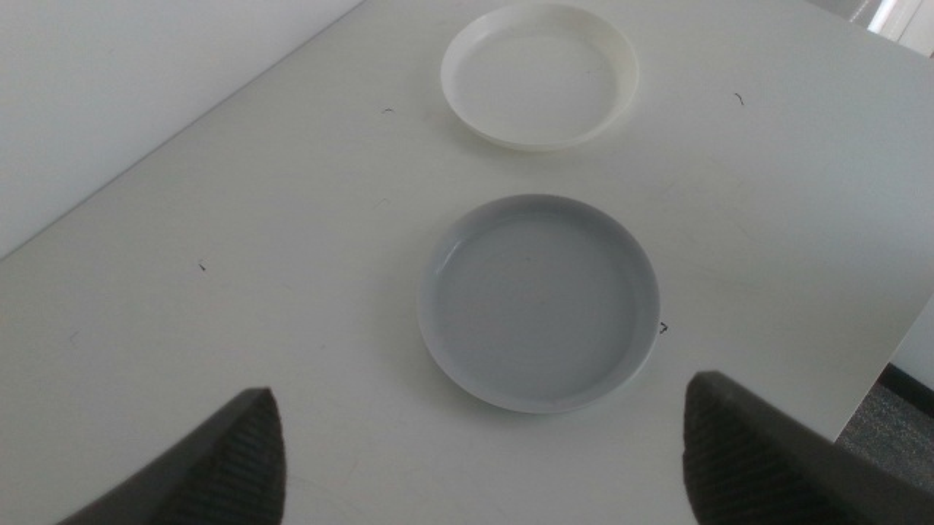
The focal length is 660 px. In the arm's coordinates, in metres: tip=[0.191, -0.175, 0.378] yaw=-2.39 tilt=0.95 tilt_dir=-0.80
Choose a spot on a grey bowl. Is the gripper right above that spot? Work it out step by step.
Grey bowl: at (539, 304)
Spot straight below the gripper: below the picture
Gap right in the picture ≈ 0.041 m
Gap up in the picture ≈ 0.222 m
Picture right, in the arm's axes = (cos(yaw), sin(yaw)) = (cos(-2.39), sin(-2.39)) = (-0.731, -0.683)
Picture up, in the arm's axes = (-sin(yaw), cos(yaw)) = (0.683, -0.731)
Move = gap right × picture right + gap up × picture up = 0.041 × (-0.731, -0.683) + 0.222 × (0.683, -0.731) = (0.122, -0.190) m
Target = tip + move = (0.191, -0.175) + (0.122, -0.190) = (0.313, -0.365) m
Length of the move = √(0.122² + (-0.190)²) = 0.226 m
Lined up (within 0.02 m)? 0.226 ≥ 0.02, so no
